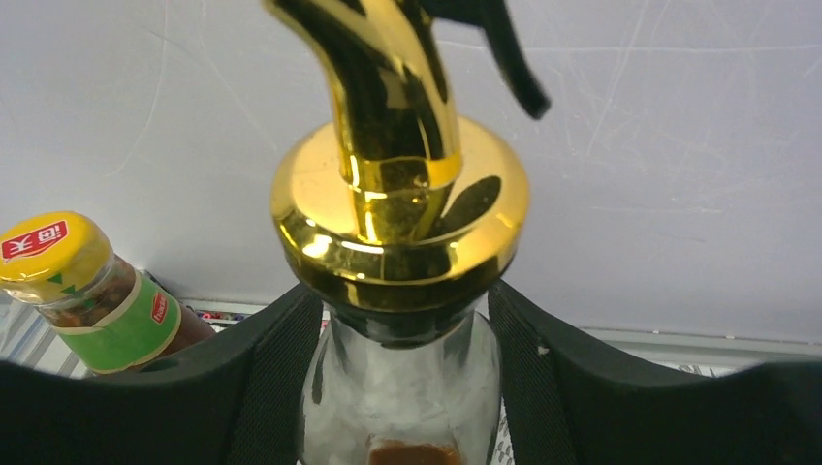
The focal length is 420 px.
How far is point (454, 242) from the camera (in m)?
0.065
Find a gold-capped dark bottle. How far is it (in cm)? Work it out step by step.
Location: (400, 189)
Endpoints: (278, 232), (519, 232)
Apparent size = 519 - 278 = 241 px
Real size: about 4.0 cm
Distance = focal length * real size / apparent size = 420 * 4.0 / 241 = 7.0 cm
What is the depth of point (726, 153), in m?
0.217
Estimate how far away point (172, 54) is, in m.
0.202
